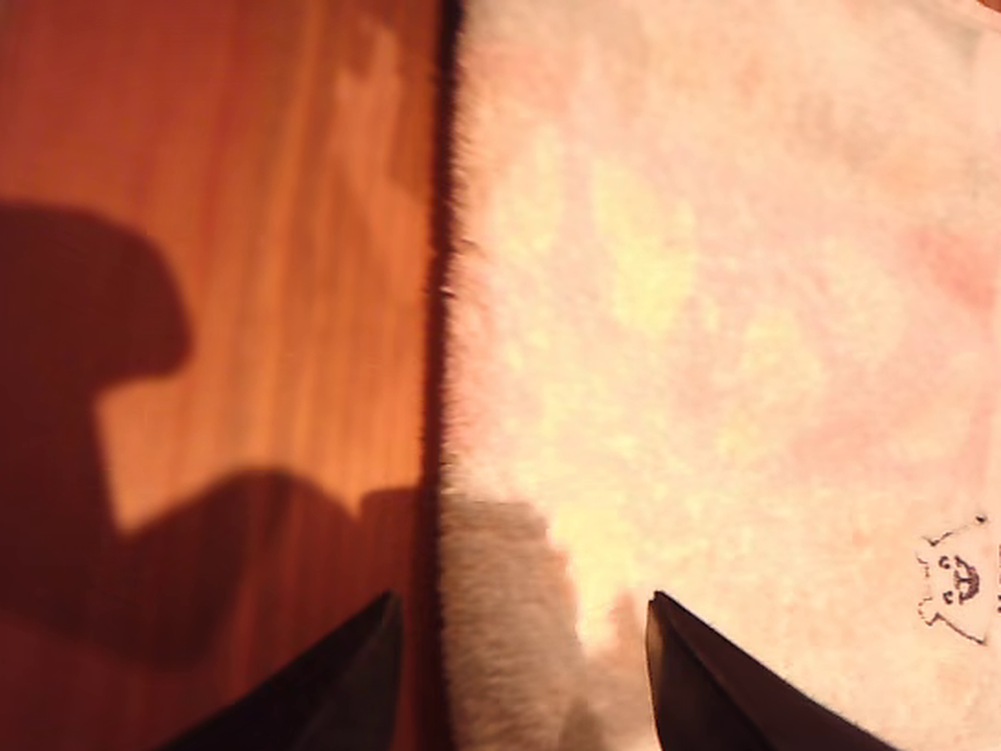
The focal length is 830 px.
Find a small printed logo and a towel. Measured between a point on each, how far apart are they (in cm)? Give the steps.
Small printed logo: pixel (970, 570), depth ~ 24.4 cm
Towel: pixel (766, 353), depth ~ 21.0 cm
Offset across the image ~ 9.1 cm
Depth offset = 24.4 - 21.0 = 3.4 cm
Straight-line distance = sqrt(offset across the image**2 + depth offset**2) = sqrt(9.1**2 + 3.4**2) = 9.7 cm
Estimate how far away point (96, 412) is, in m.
0.138
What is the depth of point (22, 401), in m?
0.133
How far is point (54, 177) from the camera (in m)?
0.138
